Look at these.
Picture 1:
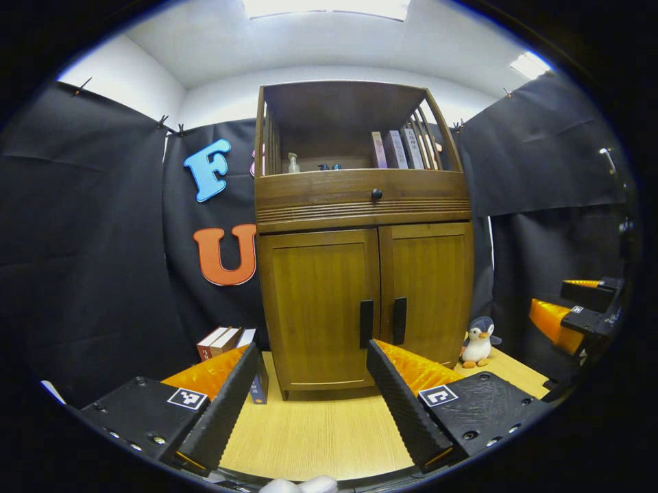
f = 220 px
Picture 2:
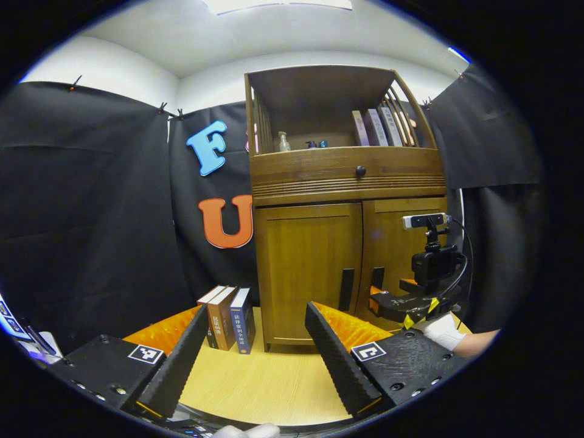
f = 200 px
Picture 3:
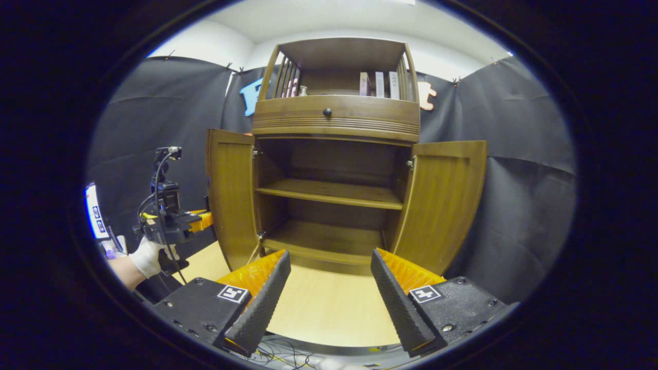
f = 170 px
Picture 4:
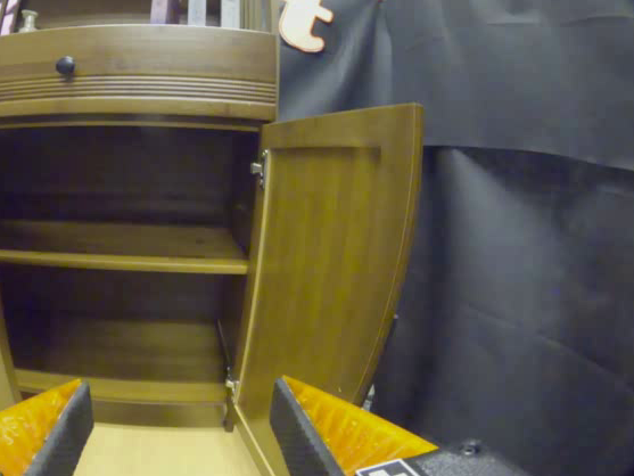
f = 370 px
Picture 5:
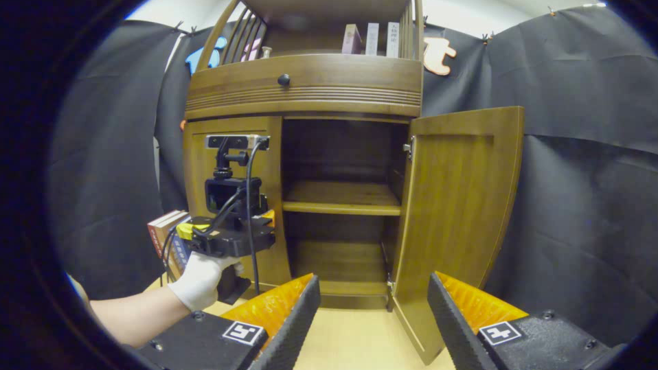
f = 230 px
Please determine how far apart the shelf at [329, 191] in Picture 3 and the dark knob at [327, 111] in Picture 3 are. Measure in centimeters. Close to 31.9 centimeters.
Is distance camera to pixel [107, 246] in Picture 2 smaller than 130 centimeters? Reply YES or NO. YES
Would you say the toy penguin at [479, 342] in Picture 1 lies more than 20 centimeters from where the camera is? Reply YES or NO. YES
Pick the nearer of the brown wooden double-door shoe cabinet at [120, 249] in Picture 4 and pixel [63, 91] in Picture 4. The closer one is pixel [63, 91] in Picture 4.
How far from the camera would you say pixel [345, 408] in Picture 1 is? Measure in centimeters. 48.0 centimeters or so.
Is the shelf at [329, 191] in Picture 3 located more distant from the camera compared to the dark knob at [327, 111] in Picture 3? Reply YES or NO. YES
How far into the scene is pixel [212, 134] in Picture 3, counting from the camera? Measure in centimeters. Roughly 27.6 centimeters.
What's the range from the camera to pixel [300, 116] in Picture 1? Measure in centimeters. I'd estimate 68.9 centimeters.
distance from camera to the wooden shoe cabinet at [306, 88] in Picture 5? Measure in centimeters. It's 40.5 centimeters away.
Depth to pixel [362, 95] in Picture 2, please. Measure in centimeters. Pixel [362, 95] in Picture 2 sits about 63.5 centimeters away.
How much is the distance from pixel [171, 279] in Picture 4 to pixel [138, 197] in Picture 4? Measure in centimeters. Roughly 23.6 centimeters.
